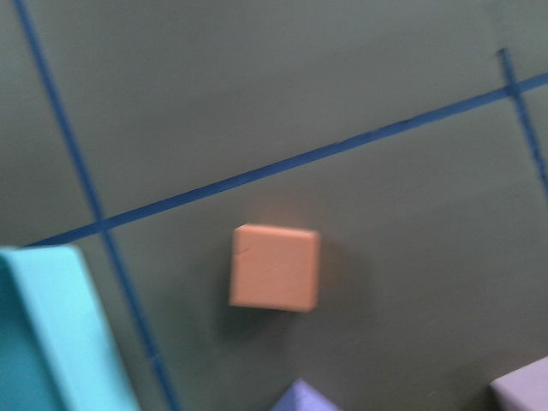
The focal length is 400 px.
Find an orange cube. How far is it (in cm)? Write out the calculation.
Position in the image: (275, 259)
Endpoints: (232, 265), (318, 270)
Apparent size = sqrt((318 - 232)**2 + (270 - 265)**2) = 86 px
Physical size ~ 6.7 cm
Depth = focal length * physical size / apparent size = 400 * 6.7 / 86 = 31.2 cm
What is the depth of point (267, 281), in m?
0.311
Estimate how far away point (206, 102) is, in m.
0.365
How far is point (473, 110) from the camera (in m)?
0.363
